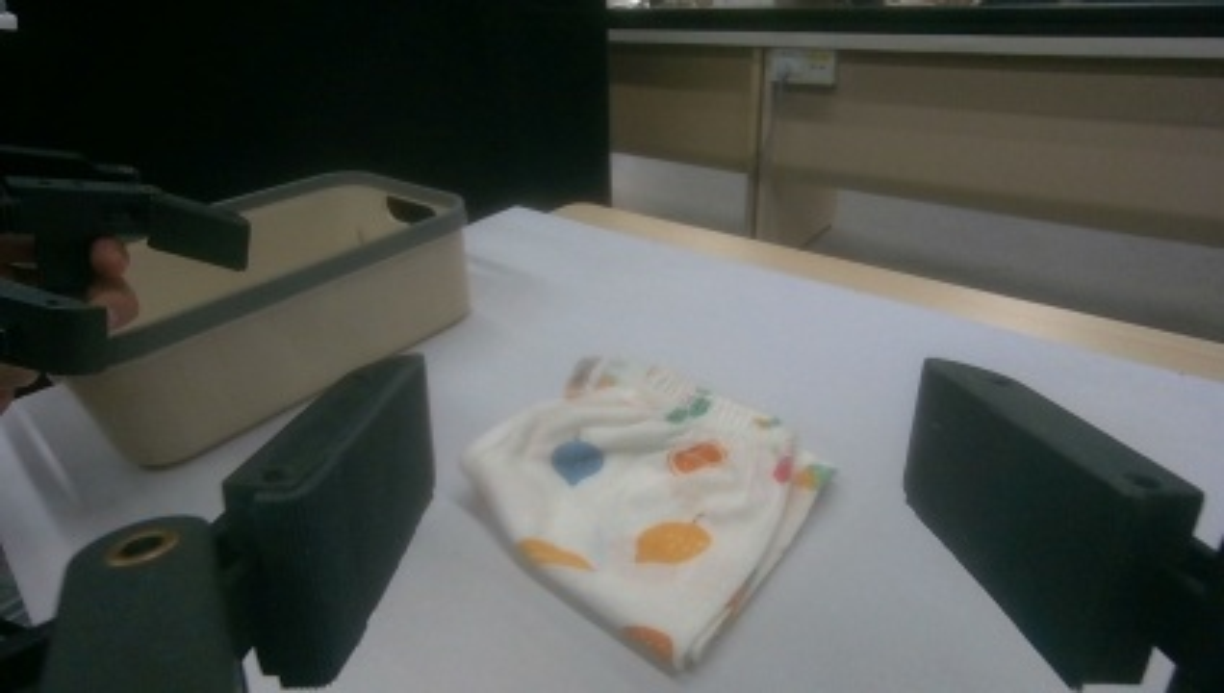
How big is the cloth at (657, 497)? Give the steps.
True size ≈ 14.5 cm
Edge pixels: (537, 407), (763, 576)
Size in the image = √((763 − 537)² + (576 − 407)²) = 282 px
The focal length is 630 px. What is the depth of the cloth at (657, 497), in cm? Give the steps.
Distance from the camera = focal length × true size / size in the image = 630 × 14.5 / 282 = 32.4 cm
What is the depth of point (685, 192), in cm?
280.8
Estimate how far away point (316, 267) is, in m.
0.379
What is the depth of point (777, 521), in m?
0.282
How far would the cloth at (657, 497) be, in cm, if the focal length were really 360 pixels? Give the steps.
Distance from the camera = focal length × true size / size in the image = 360 × 14.5 / 282 = 18.5 cm
